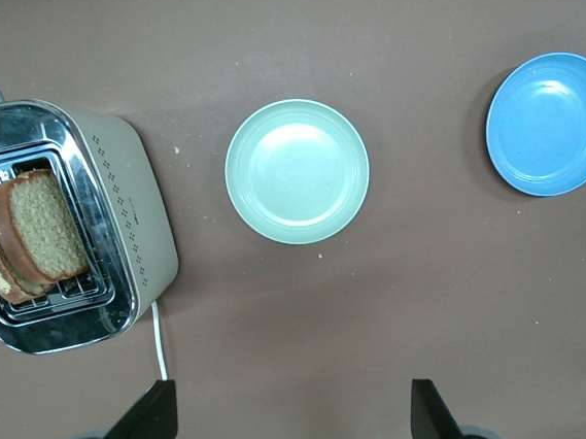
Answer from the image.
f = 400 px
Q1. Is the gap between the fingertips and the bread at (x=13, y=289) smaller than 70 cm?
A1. Yes.

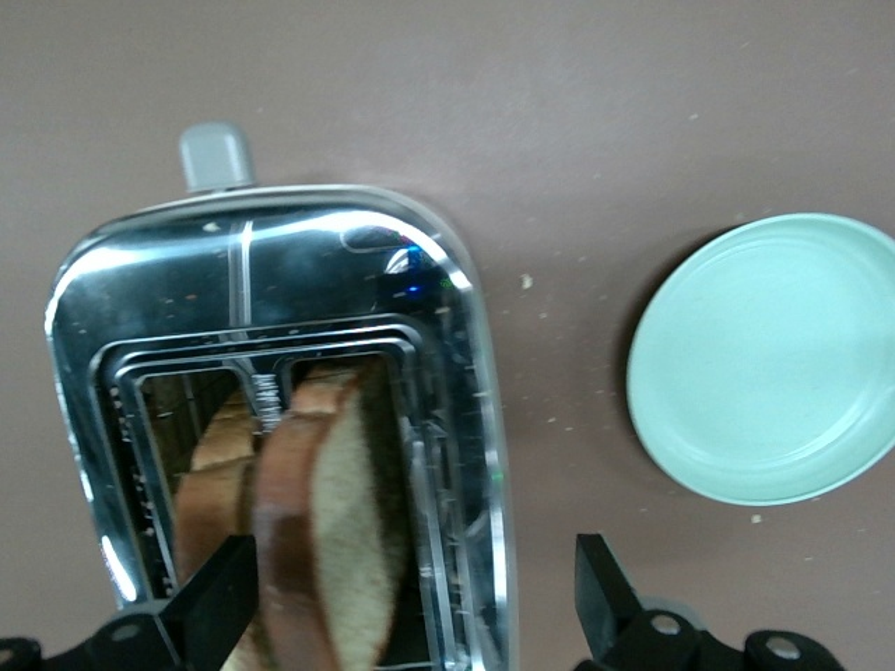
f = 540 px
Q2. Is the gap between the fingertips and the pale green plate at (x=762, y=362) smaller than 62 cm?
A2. Yes.

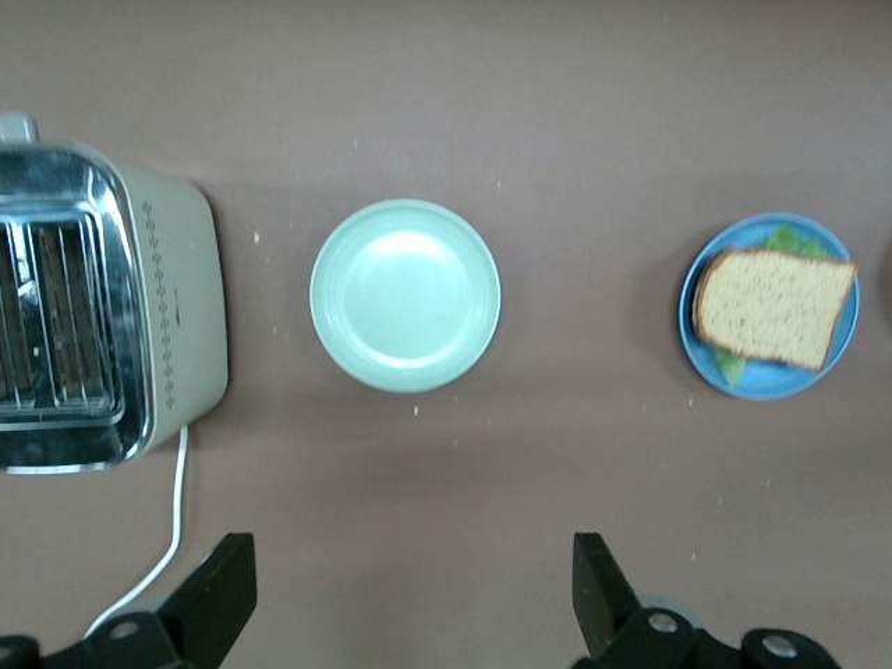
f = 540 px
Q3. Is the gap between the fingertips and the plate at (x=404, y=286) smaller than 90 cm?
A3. Yes.

